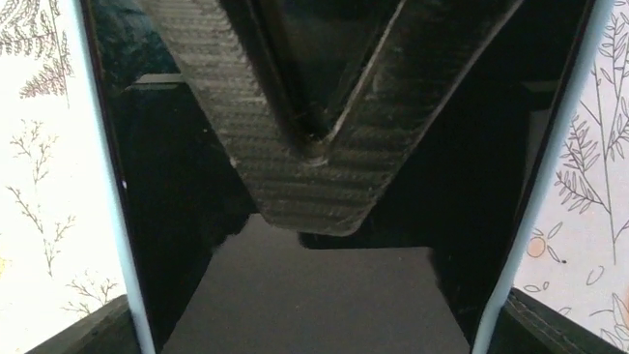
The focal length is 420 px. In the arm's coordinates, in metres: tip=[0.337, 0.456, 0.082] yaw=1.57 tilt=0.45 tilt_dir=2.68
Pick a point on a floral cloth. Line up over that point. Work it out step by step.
Floral cloth: pixel (621, 261)
Spot straight below the gripper: (320, 315)
Gap right in the image ~ 0.154 m
Gap up in the image ~ -0.015 m (measured in the arm's xy plane; from this camera angle, the point appears above the landing spot)
Image right, in the arm's axes = (cos(yaw), sin(yaw)) = (cos(1.57), sin(1.57)) = (0.001, 1.000)
Image up, in the arm's axes = (-sin(yaw), cos(yaw)) = (-1.000, 0.001)
Move = gap right * image right + gap up * image up = 0.154 * (0.001, 1.000) + (-0.015) * (-1.000, 0.001) = (0.015, 0.154) m
New position = tip + move = (0.337, 0.456) + (0.015, 0.154) = (0.352, 0.610) m
Length of the move = sqrt(0.015**2 + 0.154**2) = 0.155 m
Lined up before the move (within 0.02 m)? 0.155 >= 0.02, so no
